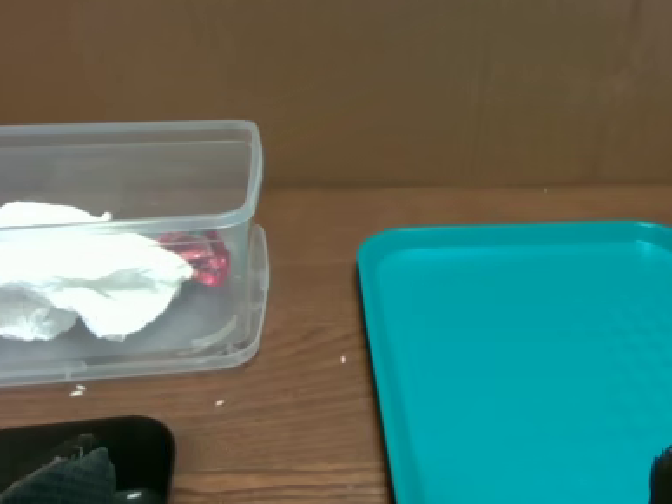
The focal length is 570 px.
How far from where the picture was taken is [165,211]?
50.1 centimetres

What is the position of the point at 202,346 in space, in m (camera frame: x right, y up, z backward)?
(-0.085, -0.061, -0.373)

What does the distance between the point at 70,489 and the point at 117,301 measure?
12.25 inches

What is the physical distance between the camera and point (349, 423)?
32.2 centimetres

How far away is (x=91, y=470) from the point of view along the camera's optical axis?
0.299 ft

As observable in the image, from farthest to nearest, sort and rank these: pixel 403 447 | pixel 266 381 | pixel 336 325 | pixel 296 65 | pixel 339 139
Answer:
pixel 339 139 → pixel 296 65 → pixel 336 325 → pixel 266 381 → pixel 403 447

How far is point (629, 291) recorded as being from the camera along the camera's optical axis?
16.98 inches

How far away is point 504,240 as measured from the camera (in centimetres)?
49.6

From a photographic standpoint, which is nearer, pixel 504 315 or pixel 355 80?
pixel 504 315

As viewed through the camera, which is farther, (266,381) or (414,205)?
(414,205)

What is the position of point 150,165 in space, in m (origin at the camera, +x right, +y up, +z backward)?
(-0.149, 0.070, -0.475)

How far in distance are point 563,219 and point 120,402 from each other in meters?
0.427

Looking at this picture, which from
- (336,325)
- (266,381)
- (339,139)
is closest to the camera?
(266,381)

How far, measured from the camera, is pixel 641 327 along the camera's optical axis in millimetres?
391

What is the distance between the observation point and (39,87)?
0.574 meters

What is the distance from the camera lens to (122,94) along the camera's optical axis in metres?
0.578

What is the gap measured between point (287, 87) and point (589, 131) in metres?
0.328

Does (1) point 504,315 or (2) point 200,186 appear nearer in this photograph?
(1) point 504,315

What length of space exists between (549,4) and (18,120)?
21.07 inches

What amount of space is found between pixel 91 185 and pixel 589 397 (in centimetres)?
41.1

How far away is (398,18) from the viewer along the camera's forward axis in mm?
540

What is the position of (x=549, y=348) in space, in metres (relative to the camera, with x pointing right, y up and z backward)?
(0.146, -0.066, -0.372)

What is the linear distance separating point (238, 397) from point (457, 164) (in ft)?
1.247
